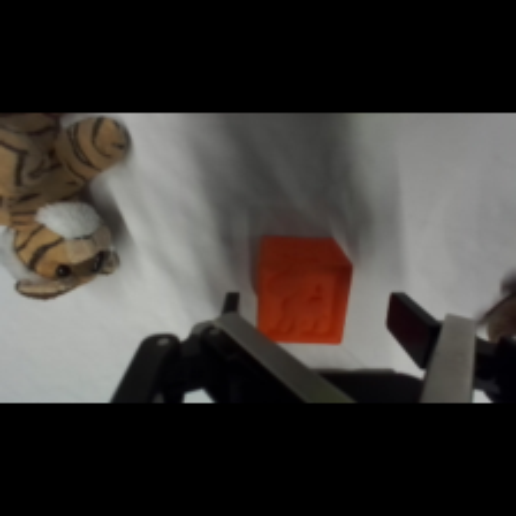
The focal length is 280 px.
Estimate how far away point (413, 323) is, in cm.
12.4
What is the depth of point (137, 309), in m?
0.233
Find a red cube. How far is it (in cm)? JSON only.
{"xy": [302, 289], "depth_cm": 16.8}
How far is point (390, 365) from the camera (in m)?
0.242
